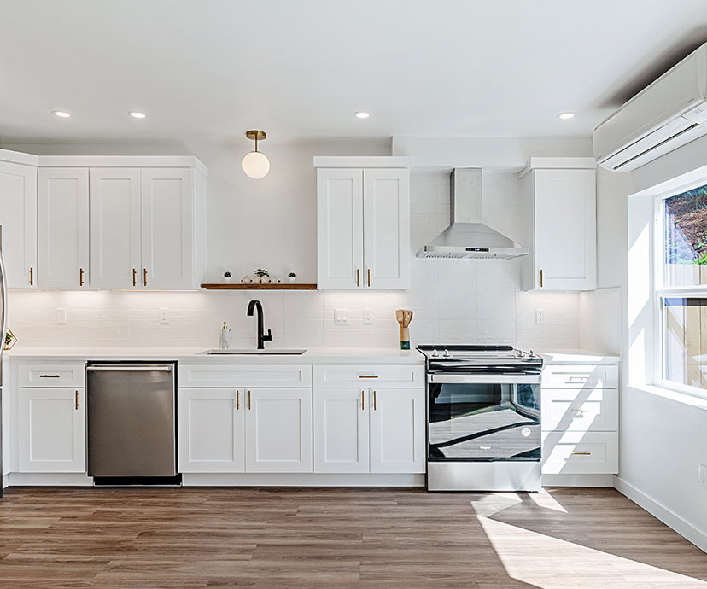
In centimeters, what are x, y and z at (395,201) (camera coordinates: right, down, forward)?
(32, -69, 439)

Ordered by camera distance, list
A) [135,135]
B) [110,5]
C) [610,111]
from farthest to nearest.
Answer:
[135,135] → [610,111] → [110,5]

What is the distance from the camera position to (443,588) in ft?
8.61

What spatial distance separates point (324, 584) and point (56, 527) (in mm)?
1713

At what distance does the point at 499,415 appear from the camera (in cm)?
397

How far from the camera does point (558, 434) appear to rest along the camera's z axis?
4.01 m

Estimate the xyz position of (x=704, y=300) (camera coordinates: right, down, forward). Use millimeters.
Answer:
(1897, 30, 3123)

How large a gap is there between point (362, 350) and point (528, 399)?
1275mm

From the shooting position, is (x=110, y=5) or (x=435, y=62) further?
(x=435, y=62)

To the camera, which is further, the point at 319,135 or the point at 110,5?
the point at 319,135

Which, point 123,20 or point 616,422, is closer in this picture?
point 123,20

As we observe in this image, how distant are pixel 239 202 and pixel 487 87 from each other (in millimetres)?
2214

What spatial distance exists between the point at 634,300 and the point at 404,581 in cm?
229

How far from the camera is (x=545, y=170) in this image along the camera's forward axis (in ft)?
14.1

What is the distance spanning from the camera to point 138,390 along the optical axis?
4104 millimetres

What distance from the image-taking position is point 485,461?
3.95m

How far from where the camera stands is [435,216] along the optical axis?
4.68 meters

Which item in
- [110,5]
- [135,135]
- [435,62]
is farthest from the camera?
[135,135]

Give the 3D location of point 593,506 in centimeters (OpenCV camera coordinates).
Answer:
(150, 132, 365)

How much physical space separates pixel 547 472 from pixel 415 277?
173cm

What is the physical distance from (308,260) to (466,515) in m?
2.25

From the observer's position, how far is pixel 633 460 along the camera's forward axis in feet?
12.3

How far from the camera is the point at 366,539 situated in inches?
125
